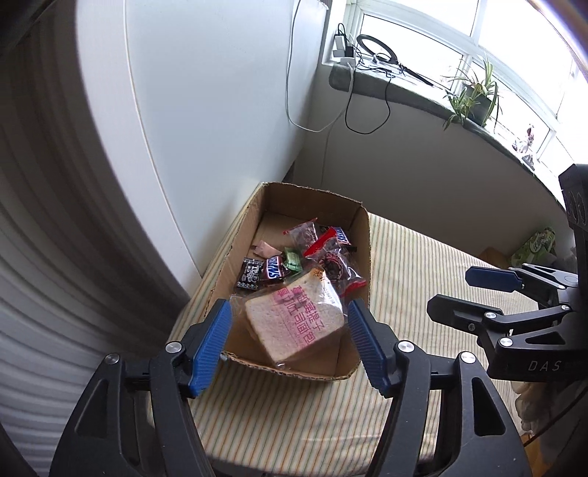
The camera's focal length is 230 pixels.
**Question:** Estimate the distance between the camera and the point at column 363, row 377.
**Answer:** 240 mm

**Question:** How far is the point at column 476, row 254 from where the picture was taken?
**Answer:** 776 mm

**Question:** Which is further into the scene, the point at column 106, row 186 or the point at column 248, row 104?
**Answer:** the point at column 248, row 104

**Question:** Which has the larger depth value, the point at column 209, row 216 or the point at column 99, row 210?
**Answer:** the point at column 209, row 216

